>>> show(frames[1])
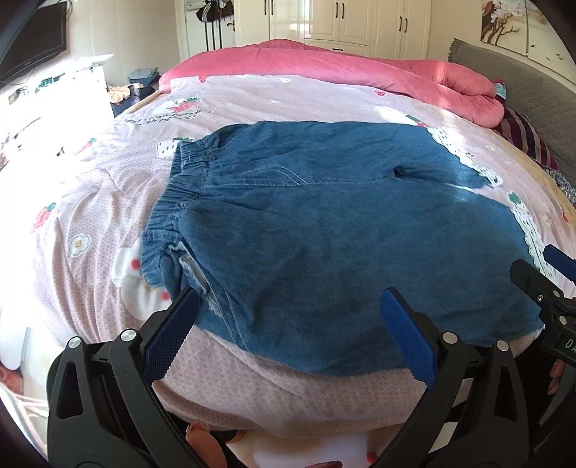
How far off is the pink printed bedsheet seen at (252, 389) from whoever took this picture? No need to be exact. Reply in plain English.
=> Approximately 5 inches.
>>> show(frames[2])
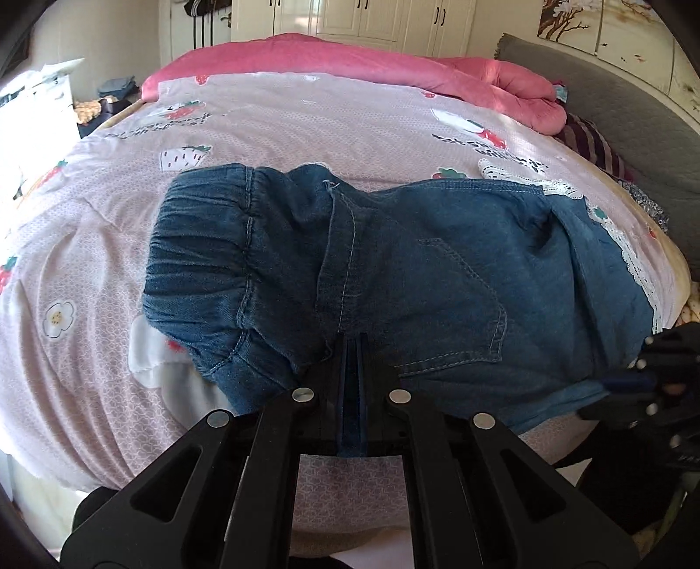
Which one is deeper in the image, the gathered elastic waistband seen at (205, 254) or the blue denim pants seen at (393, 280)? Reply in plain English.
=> It would be the blue denim pants.
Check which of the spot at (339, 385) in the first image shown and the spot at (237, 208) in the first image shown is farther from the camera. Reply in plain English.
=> I'd go with the spot at (237, 208) in the first image shown.
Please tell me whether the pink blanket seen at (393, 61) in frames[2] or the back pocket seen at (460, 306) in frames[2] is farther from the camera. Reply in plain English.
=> The pink blanket sits farther back.
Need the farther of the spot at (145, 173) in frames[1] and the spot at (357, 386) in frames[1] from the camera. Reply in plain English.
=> My answer is the spot at (145, 173) in frames[1].
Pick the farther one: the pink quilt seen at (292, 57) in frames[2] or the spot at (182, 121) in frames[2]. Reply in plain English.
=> Farther: the pink quilt seen at (292, 57) in frames[2]
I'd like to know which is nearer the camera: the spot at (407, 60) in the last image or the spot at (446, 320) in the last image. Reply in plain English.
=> The spot at (446, 320) in the last image sits closer.
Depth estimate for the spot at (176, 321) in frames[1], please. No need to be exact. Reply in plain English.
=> 3 inches or so.
